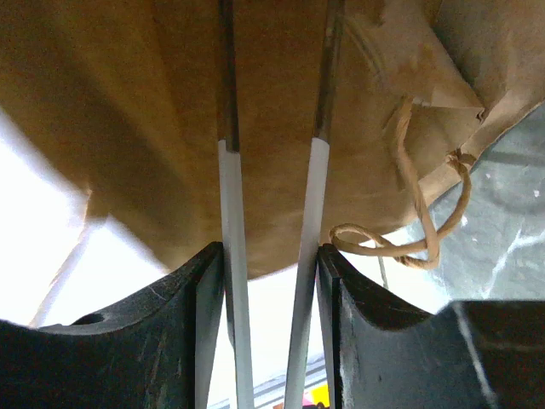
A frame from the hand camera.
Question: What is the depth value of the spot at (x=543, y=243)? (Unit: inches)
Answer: ~5.1 inches

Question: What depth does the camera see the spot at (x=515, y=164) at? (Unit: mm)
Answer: ~130 millimeters

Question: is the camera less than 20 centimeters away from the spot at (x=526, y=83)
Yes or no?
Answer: Yes

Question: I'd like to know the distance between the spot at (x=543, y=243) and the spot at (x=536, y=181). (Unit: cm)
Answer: ~2.4 centimeters

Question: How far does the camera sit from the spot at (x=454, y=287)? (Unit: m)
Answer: ~0.203 meters

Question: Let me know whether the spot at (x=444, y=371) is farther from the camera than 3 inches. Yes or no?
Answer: No

